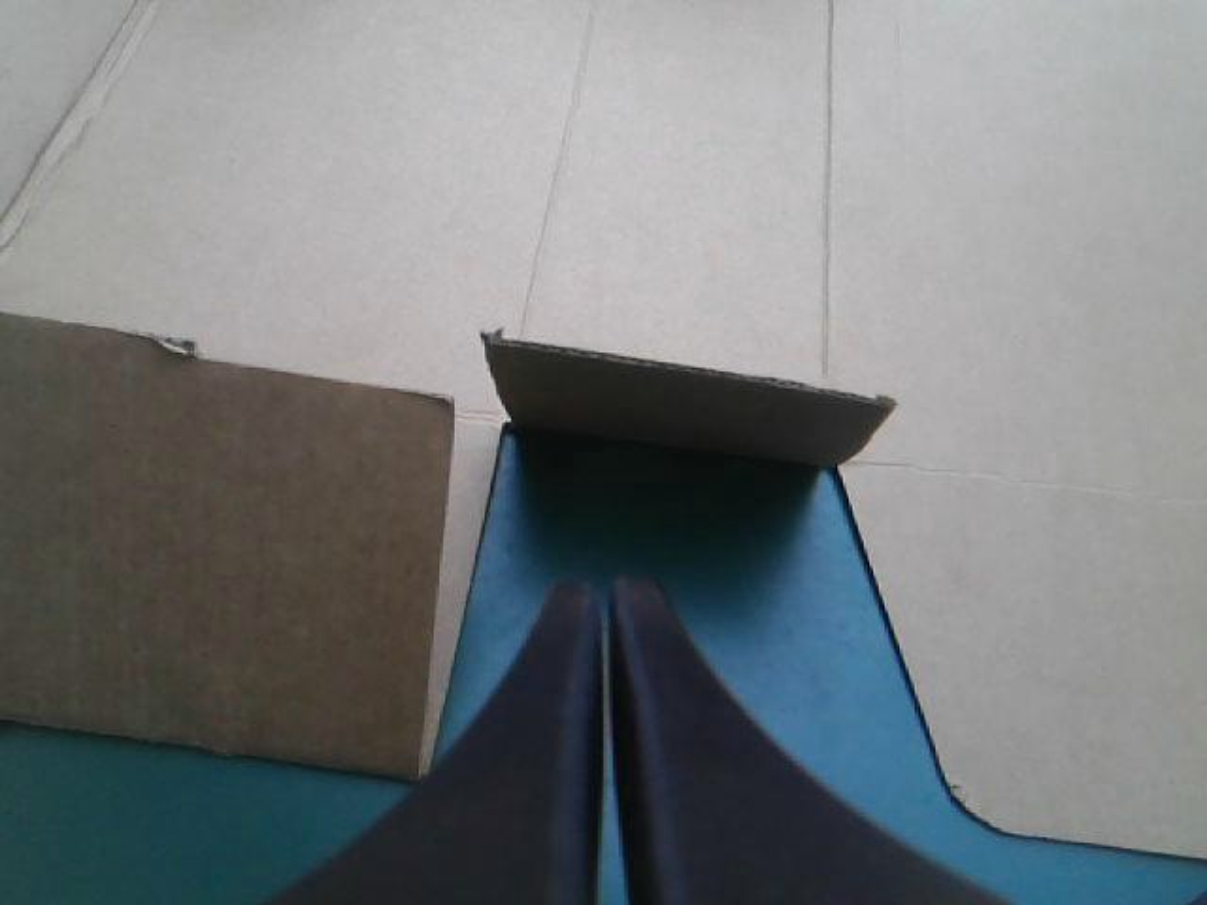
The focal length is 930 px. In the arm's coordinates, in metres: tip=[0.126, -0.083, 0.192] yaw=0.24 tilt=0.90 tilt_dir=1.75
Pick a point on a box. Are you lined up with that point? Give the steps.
Box: pixel (755, 170)
Spot straight below the gripper: (570, 802)
Error right in the image ≈ 0.070 m
Error up in the image ≈ 0.216 m
Image right, in the arm's axes = (cos(yaw), sin(yaw)) = (cos(0.24), sin(0.24)) = (0.971, 0.238)
Image up, in the arm's axes = (-sin(yaw), cos(yaw)) = (-0.238, 0.971)
Move = error right · image right + error up · image up = 0.070 · (0.971, 0.238) + 0.216 · (-0.238, 0.971) = (0.017, 0.226) m
New position = tip + move = (0.126, -0.083) + (0.017, 0.226) = (0.143, 0.143) m
Length of the move = √(0.017² + 0.226²) = 0.227 m
Lined up (within 0.02 m)? 0.227 ≥ 0.02, so no
